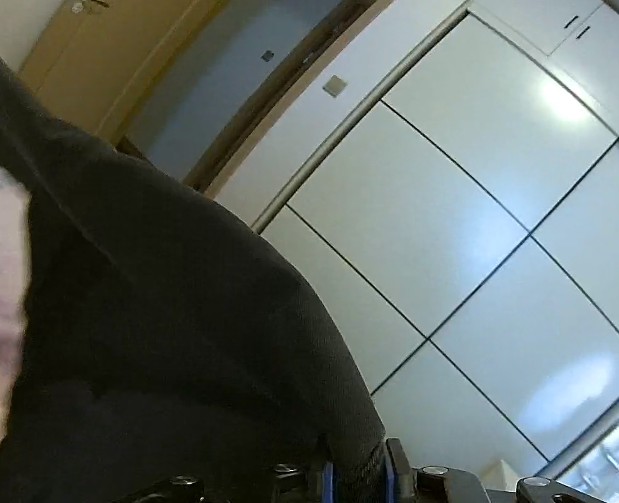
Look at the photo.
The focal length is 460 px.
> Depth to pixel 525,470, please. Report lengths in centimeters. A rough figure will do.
Looking through the camera, pixel 525,470 is about 167 centimeters away.
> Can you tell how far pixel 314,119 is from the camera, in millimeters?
The distance between the lens and pixel 314,119 is 1996 millimeters.
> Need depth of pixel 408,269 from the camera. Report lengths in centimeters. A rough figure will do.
In this image, the depth of pixel 408,269 is roughly 188 centimeters.
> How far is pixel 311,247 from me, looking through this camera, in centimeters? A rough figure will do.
The depth of pixel 311,247 is 200 centimeters.
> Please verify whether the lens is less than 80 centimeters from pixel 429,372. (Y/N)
N
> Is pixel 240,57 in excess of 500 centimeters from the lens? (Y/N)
N
